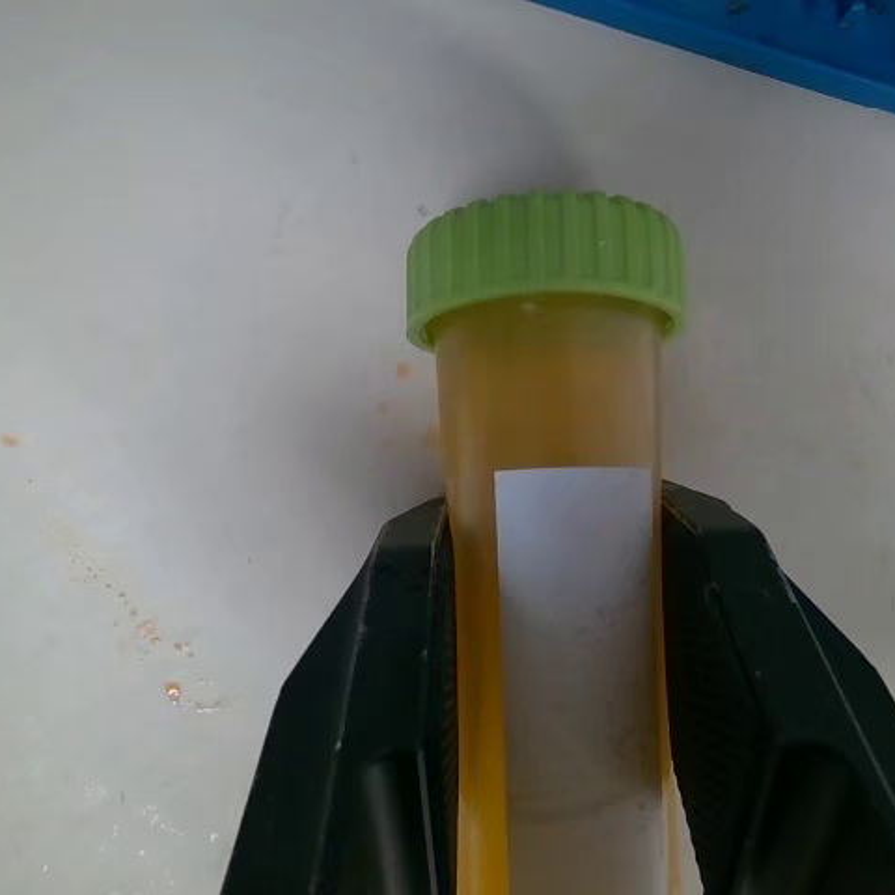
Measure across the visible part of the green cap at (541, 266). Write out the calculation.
Physical size ≈ 3.2 cm
Edges: (407, 275), (681, 258)
Size in pixels = √((681 − 407)² + (275 − 258)²) = 275 px
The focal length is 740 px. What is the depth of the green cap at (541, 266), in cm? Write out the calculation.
Distance from the camera = focal length × physical size ÷ size in pixels = 740 × 3.2 ÷ 275 = 8.6 cm
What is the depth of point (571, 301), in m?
0.082
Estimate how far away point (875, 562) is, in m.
0.113
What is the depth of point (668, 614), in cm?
8.5
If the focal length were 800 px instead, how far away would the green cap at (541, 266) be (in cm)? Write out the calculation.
Distance from the camera = focal length × physical size ÷ size in pixels = 800 × 3.2 ÷ 275 = 9.3 cm
